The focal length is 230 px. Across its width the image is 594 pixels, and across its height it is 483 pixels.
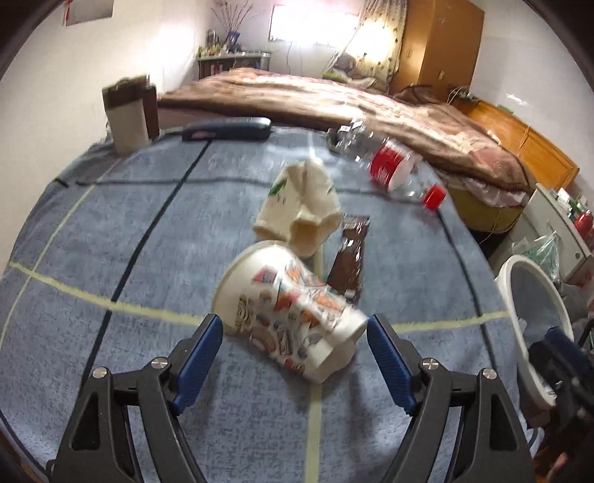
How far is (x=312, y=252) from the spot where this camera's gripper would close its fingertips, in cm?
6.3

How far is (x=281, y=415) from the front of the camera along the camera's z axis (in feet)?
0.344

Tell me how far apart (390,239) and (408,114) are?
139.7 cm

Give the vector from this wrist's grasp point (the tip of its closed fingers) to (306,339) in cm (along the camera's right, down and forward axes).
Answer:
(0.7, 0.5, -2.4)

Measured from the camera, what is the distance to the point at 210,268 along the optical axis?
0.164 metres

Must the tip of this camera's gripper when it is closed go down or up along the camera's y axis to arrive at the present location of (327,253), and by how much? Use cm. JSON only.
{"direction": "up", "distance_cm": 3.7}

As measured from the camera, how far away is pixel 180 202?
20.9 cm

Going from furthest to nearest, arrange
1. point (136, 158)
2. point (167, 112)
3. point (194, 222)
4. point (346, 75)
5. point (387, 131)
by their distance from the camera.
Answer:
point (346, 75)
point (387, 131)
point (167, 112)
point (136, 158)
point (194, 222)

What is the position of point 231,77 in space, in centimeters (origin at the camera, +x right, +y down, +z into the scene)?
(-38.8, -112.4, 106.9)

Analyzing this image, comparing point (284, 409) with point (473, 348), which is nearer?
point (284, 409)

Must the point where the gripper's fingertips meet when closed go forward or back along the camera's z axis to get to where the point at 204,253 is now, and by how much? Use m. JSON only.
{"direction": "forward", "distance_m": 0.042}

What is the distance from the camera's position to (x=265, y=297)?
0.388 feet

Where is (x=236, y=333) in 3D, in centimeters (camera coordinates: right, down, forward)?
(-3.5, 4.8, 13.4)

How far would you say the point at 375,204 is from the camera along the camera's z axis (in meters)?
0.237

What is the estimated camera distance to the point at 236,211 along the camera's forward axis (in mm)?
207

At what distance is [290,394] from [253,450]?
41mm

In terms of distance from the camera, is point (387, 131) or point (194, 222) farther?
point (387, 131)

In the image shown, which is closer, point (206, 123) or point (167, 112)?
point (206, 123)

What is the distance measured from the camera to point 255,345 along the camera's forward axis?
0.129 metres

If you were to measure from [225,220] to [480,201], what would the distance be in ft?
3.007

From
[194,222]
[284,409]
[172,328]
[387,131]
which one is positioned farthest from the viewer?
[387,131]

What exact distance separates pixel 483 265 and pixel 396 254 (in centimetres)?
12.1

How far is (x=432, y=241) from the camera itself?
0.210m

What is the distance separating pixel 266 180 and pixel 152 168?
0.162 meters

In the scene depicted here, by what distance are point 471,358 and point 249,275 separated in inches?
7.10

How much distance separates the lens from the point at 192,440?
8.6 cm

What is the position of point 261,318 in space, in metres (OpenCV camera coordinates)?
(-0.017, 0.033, 0.119)
